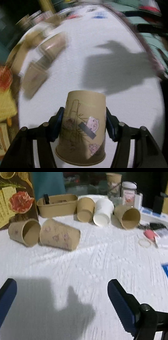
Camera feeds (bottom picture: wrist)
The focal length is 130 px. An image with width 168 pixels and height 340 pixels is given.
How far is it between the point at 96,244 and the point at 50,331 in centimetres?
23.9

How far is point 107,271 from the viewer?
27.6cm

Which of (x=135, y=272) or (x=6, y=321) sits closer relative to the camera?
(x=6, y=321)

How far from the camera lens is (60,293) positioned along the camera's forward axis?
235 mm

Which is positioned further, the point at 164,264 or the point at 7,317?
the point at 164,264

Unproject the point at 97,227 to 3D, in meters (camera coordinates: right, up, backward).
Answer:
(0.043, 0.090, -0.414)

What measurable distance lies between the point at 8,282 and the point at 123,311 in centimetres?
9.5

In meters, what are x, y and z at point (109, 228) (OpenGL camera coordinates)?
(0.082, 0.084, -0.406)

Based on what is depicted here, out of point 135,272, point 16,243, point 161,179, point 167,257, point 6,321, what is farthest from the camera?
point 161,179

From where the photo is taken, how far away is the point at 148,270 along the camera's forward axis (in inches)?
10.72

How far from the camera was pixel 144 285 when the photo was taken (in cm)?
24.5

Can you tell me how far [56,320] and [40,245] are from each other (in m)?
0.216

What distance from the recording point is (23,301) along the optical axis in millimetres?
214

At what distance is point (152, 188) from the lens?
0.830 metres

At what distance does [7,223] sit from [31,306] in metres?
0.346

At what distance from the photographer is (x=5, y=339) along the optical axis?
153 mm

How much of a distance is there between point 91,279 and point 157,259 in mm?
177

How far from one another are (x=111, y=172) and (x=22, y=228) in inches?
46.25

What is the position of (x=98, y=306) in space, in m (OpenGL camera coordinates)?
(0.028, -0.087, -0.216)

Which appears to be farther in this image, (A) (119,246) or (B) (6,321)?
(A) (119,246)

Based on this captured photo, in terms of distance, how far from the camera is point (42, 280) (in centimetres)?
25.5

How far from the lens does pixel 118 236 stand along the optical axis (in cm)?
37.3

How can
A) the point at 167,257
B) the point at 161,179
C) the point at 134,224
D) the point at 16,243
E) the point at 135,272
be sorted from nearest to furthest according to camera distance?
the point at 135,272 < the point at 167,257 < the point at 16,243 < the point at 134,224 < the point at 161,179
